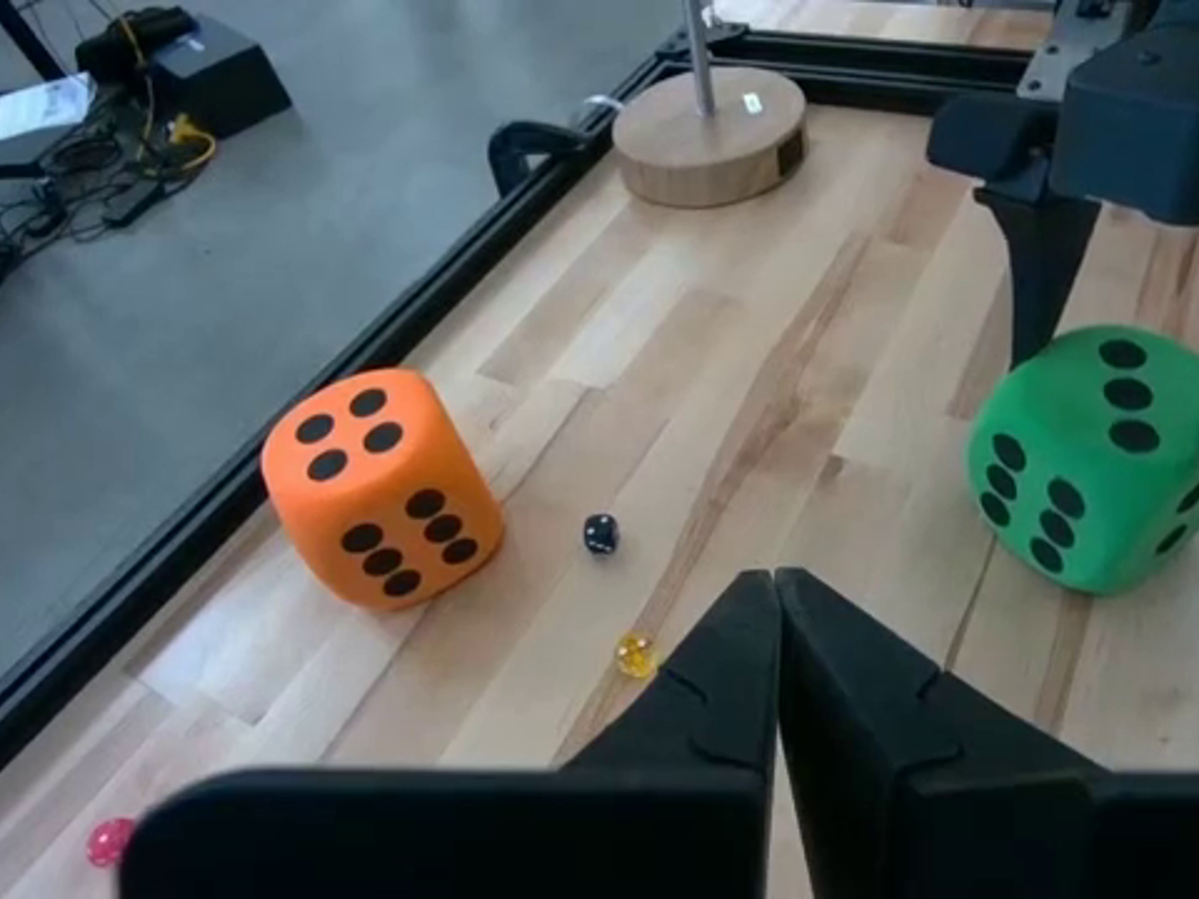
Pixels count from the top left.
Input: To tow the bright green die seen at column 1097, row 485 over to the orange die seen at column 385, row 508, which way should the robot drag it, left or right?
Output: Left.
Input: Which of the image's two halves, right or left, should you print if you want the bright green die seen at column 1097, row 485 in the print?
Output: Right.
